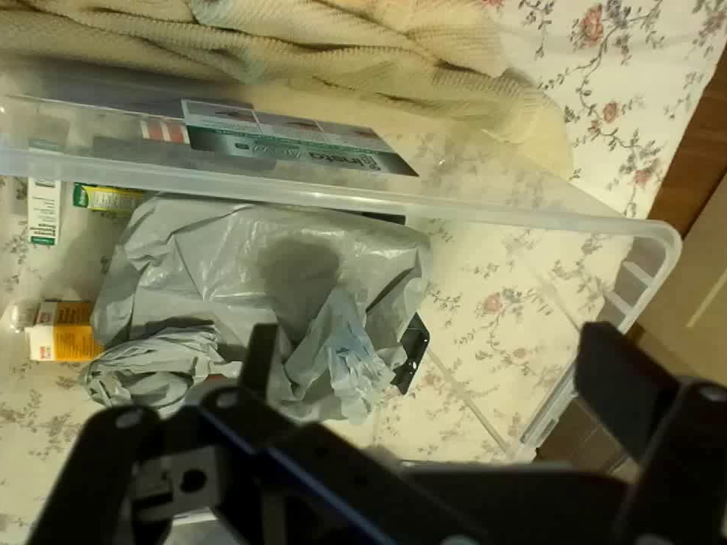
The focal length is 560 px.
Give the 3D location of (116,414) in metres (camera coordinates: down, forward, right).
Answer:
(0.027, 0.104, -0.047)

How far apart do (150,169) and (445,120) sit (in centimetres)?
39.0

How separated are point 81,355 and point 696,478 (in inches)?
23.38

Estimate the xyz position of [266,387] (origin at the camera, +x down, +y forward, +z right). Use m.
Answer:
(0.026, 0.125, -0.022)

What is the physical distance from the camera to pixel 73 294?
1.882ft

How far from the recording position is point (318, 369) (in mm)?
473

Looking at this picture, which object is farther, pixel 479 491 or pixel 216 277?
pixel 216 277

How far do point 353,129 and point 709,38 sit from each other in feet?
1.47

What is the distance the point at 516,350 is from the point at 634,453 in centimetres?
71.8

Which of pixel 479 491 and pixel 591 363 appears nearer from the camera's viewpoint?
pixel 479 491

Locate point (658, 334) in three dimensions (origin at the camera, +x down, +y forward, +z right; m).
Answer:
(0.227, 2.088, 1.064)

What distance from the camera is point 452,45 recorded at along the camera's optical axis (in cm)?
50.8

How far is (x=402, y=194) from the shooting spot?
323mm

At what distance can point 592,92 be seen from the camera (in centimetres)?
62.8

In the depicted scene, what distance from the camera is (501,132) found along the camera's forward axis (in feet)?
1.92

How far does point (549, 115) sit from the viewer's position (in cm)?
57.0

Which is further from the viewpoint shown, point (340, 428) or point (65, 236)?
point (340, 428)

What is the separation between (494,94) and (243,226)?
27.0 centimetres

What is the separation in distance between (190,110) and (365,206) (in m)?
0.18

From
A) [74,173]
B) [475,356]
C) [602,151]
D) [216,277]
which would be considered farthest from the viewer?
[475,356]

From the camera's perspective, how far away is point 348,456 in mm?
90

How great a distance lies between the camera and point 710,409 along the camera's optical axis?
11.6 cm

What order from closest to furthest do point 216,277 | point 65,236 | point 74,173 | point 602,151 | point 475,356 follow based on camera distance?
point 74,173 → point 216,277 → point 65,236 → point 602,151 → point 475,356
